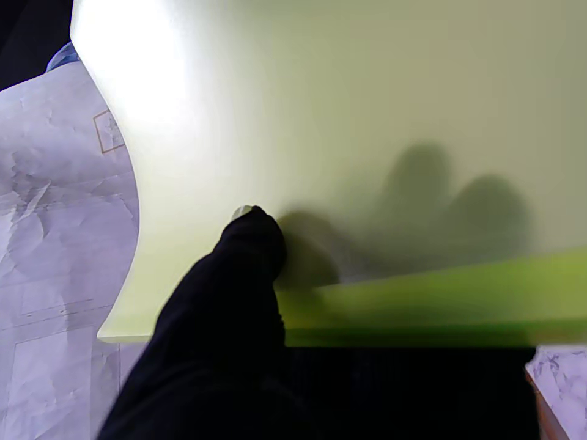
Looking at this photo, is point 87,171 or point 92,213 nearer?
point 92,213

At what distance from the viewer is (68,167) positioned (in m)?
0.765

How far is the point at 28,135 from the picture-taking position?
80.6cm

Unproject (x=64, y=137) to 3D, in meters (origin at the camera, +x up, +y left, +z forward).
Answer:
(0.190, 0.532, 0.798)

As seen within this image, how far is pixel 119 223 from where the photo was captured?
68.5cm

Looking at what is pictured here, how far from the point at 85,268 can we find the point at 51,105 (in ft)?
1.486

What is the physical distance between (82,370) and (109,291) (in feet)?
0.433

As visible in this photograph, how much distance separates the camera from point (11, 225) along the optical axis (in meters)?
0.673

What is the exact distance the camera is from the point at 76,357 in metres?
0.535

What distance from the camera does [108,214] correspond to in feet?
2.291

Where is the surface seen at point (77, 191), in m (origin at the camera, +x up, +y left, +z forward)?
(0.060, 0.459, 0.728)

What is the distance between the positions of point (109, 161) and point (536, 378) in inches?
34.04

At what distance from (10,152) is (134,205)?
13.49 inches

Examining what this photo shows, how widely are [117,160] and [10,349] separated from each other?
0.422 metres

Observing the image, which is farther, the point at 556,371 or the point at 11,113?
the point at 11,113

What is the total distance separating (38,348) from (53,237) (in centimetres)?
21.6

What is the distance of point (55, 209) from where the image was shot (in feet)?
2.285

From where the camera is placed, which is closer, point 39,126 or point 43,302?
point 43,302

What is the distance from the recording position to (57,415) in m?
0.490

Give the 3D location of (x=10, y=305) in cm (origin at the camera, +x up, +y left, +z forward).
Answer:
(-14.9, 49.0, 58.2)

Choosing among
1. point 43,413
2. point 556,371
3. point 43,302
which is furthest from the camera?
point 43,302

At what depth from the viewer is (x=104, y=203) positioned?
0.715m

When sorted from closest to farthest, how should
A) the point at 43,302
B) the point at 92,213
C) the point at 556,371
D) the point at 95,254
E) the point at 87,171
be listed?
the point at 556,371 → the point at 43,302 → the point at 95,254 → the point at 92,213 → the point at 87,171
